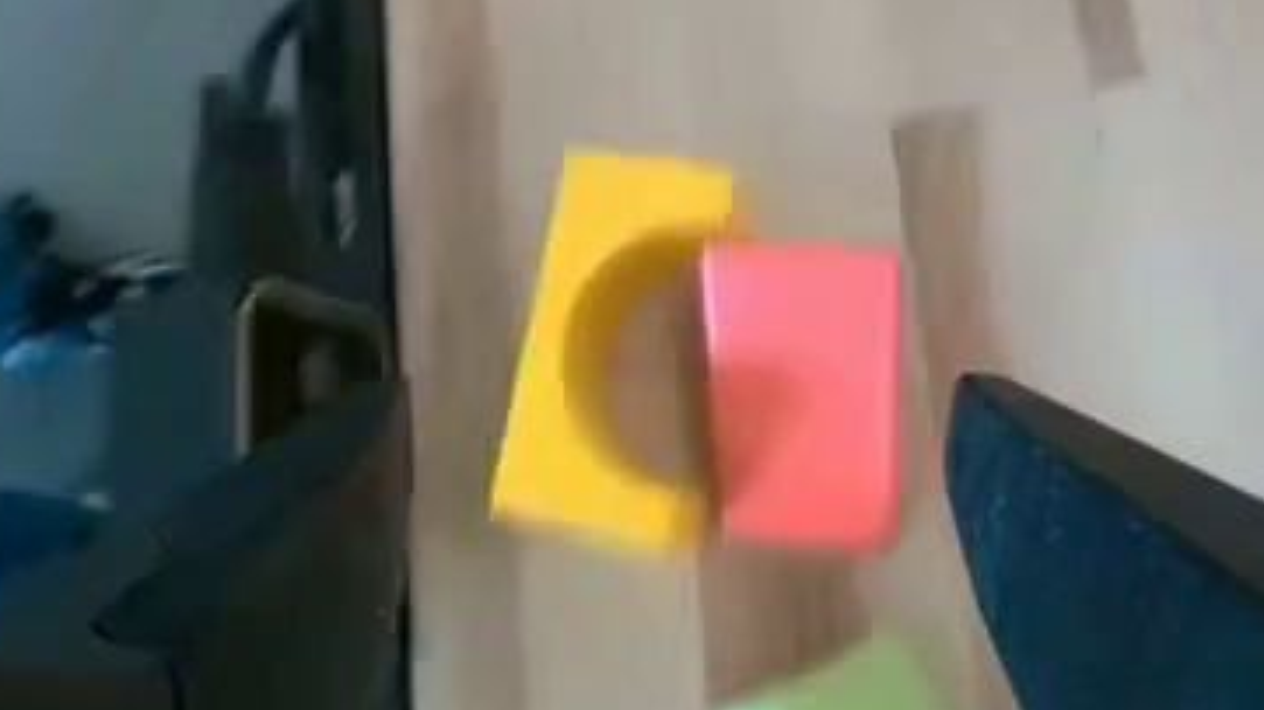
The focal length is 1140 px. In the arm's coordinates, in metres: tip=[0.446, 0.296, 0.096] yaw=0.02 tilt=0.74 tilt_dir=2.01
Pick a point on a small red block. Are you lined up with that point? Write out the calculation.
Small red block: pixel (800, 299)
Where the gripper would land, going straight down: (822, 499)
Gap right in the picture ~ 0.002 m
Gap up in the picture ~ 0.028 m
Picture right, in the arm's axes = (cos(yaw), sin(yaw)) = (cos(0.02), sin(0.02)) = (1.000, 0.020)
Picture up, in the arm's axes = (-sin(yaw), cos(yaw)) = (-0.020, 1.000)
Move = gap right * picture right + gap up * picture up = 0.002 * (1.000, 0.020) + 0.028 * (-0.020, 1.000) = (0.001, 0.028) m
Goal = tip + move = (0.446, 0.296) + (0.001, 0.028) = (0.447, 0.324) m
Length of the move = sqrt(0.001**2 + 0.028**2) = 0.028 m
Lined up (within 0.02 m)? 0.028 >= 0.02, so no
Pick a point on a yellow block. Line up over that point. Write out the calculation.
Yellow block: pixel (646, 208)
Where the gripper would land, going straight down: (822, 499)
Gap right in the picture ~ -0.023 m
Gap up in the picture ~ 0.044 m
Picture right, in the arm's axes = (cos(yaw), sin(yaw)) = (cos(0.02), sin(0.02)) = (1.000, 0.020)
Picture up, in the arm's axes = (-sin(yaw), cos(yaw)) = (-0.020, 1.000)
Move = gap right * picture right + gap up * picture up = -0.023 * (1.000, 0.020) + 0.044 * (-0.020, 1.000) = (-0.024, 0.044) m
Goal = tip + move = (0.446, 0.296) + (-0.024, 0.044) = (0.422, 0.340) m
Length of the move = sqrt((-0.024)**2 + 0.044**2) = 0.050 m
Lined up to begin with (within 0.02 m)? 0.050 >= 0.02, so no
